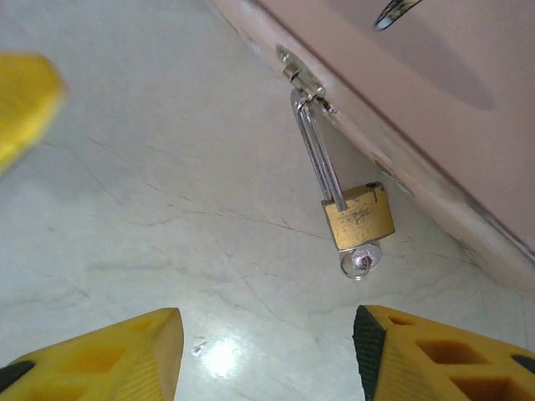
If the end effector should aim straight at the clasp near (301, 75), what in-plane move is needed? right by 1.1 centimeters and up by 6.1 centimeters
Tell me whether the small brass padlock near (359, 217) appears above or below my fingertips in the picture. above
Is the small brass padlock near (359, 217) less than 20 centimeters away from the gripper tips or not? yes
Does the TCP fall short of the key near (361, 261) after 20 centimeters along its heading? no
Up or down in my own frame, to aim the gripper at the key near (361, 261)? down
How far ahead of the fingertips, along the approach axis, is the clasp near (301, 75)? ~5.4 centimeters
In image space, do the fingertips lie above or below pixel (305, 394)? above
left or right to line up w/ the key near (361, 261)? right
